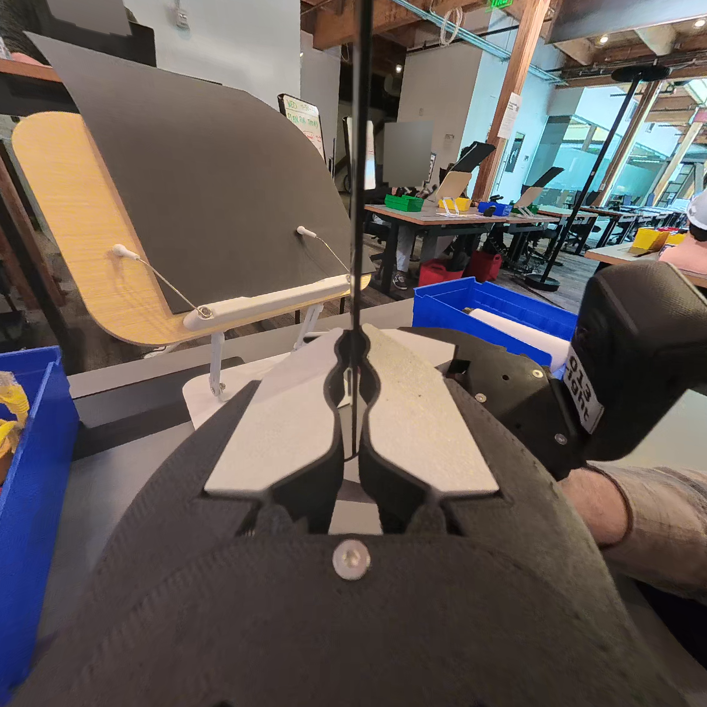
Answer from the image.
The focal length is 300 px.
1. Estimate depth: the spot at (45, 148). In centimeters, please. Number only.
25.8
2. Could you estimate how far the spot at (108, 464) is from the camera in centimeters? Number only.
33.1
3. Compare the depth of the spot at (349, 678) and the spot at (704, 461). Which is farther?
spot at (704, 461)
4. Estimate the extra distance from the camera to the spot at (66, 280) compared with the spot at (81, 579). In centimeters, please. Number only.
216.5
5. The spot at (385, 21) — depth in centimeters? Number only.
459.8
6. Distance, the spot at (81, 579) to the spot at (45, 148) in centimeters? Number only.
36.8
